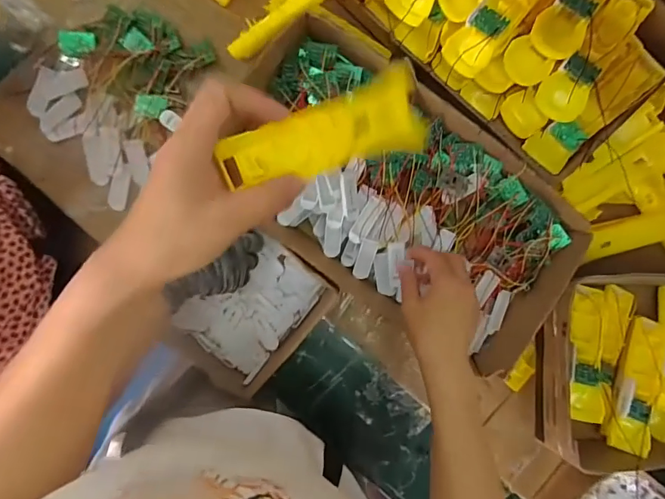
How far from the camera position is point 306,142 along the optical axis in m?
0.311

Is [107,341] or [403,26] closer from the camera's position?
[107,341]

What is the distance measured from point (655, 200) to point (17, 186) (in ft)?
2.757

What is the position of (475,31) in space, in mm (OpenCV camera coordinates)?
(153, -231, 464)

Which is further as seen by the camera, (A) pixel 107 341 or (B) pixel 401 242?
(B) pixel 401 242

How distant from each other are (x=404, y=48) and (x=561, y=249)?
0.989 feet

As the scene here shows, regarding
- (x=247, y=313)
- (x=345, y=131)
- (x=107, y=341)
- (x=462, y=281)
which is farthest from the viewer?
(x=247, y=313)

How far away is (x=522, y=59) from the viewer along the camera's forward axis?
1.510 feet

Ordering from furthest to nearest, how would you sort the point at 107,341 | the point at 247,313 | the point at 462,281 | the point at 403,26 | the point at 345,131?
the point at 247,313 > the point at 403,26 > the point at 462,281 > the point at 345,131 > the point at 107,341

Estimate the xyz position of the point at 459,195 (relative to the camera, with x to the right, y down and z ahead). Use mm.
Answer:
(153, -65, 527)

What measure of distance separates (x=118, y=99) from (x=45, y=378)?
0.374 m

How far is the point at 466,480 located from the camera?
0.379m

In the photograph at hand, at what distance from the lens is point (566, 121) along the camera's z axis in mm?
461

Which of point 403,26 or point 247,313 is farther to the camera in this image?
point 247,313

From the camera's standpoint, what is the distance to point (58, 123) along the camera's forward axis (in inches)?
21.49

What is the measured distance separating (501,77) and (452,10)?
90 millimetres

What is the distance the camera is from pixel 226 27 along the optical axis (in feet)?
1.817

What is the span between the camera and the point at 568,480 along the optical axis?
567 millimetres

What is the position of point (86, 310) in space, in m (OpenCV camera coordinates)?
(-0.137, 0.034, 0.259)

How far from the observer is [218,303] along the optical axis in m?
0.549

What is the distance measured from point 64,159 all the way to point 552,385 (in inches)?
25.34

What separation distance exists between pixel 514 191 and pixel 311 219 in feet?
0.808

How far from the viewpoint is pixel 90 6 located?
0.537 metres
